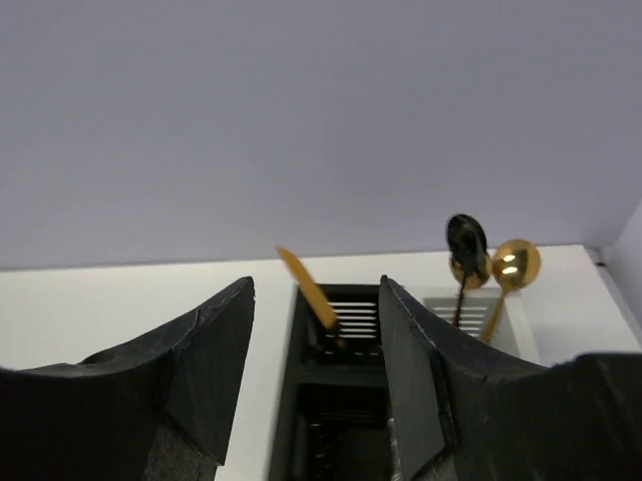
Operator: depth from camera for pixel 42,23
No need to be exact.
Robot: That's 35 cm.
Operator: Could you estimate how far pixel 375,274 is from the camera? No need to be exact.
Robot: About 55 cm.
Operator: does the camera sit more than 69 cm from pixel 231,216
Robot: no
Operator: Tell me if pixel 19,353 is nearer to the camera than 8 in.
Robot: no
